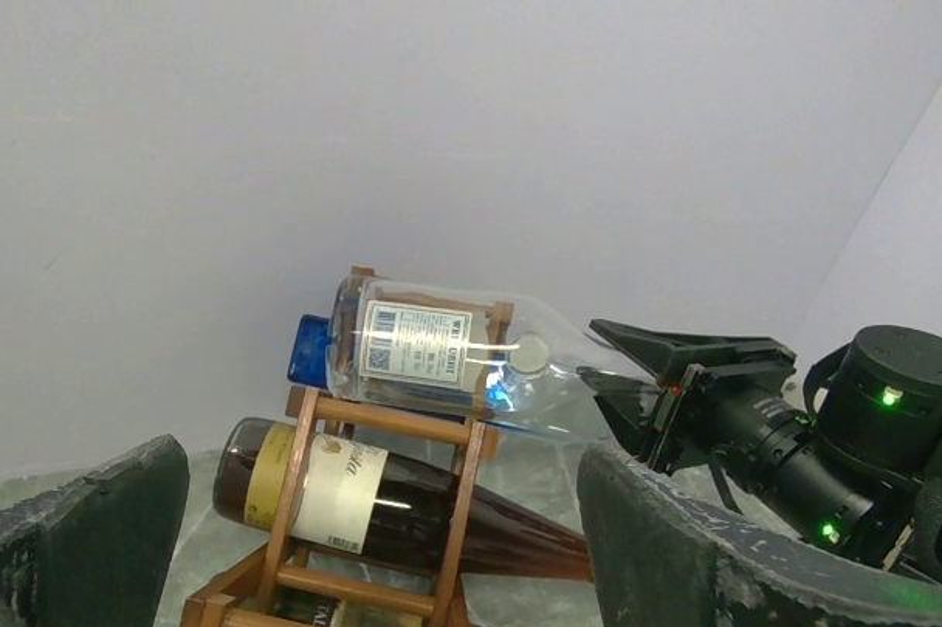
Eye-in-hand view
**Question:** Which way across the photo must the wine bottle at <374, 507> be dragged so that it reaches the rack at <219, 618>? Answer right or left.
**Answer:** left

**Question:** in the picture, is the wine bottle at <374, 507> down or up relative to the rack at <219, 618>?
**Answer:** up

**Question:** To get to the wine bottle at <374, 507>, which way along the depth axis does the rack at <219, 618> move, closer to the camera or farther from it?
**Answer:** farther

